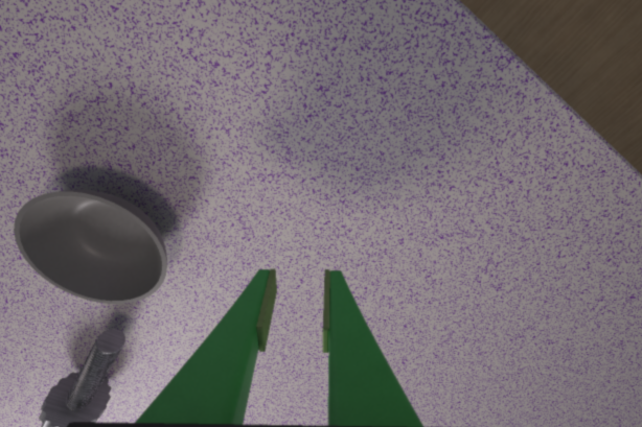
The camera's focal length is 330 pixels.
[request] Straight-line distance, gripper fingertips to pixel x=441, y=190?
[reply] Approximately 126 mm.
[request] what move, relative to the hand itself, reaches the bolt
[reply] Left: 187 mm, down: 180 mm and forward: 66 mm.
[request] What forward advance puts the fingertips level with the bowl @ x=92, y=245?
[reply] Approximately 92 mm.
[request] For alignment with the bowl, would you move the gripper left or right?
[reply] Left.
